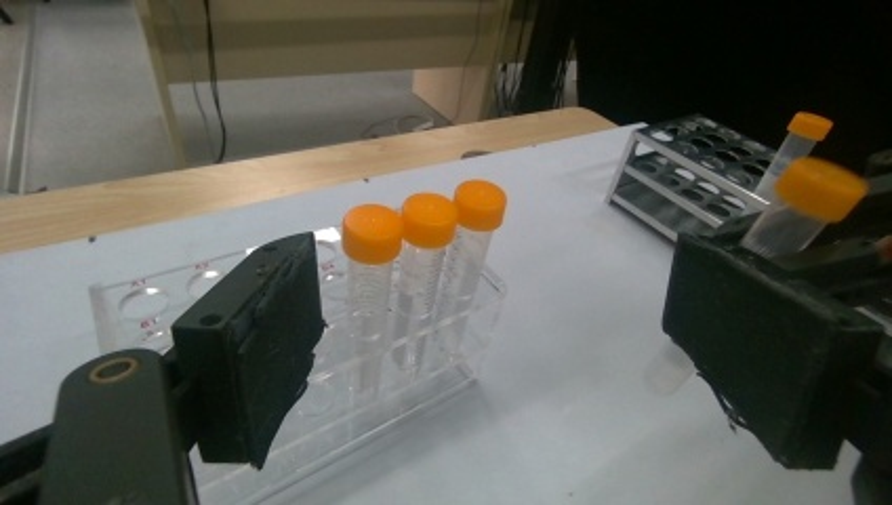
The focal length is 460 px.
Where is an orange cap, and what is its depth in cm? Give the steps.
Location: (373, 224)
Edge pixels: (373, 205), (373, 264)
Apparent span = 264 - 205 = 59 px
Physical span ≈ 2.1 cm
Distance from the camera = focal length * physical span / apparent span = 460 * 2.1 / 59 = 16.4 cm
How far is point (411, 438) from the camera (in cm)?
22.5
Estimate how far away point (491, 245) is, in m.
0.353
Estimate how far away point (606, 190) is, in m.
0.446
